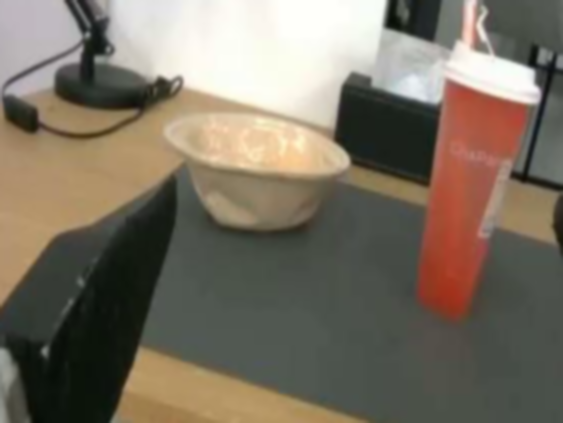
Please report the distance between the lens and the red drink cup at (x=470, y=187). Around 42.7 cm
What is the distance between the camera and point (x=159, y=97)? Around 88.6 cm
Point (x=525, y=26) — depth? Around 187.4 cm
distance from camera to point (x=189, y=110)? Around 88.3 cm
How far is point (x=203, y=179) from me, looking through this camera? Around 51.3 cm
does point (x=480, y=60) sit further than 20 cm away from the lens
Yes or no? Yes
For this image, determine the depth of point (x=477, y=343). Around 44.1 cm
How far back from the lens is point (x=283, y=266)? Around 49.8 cm
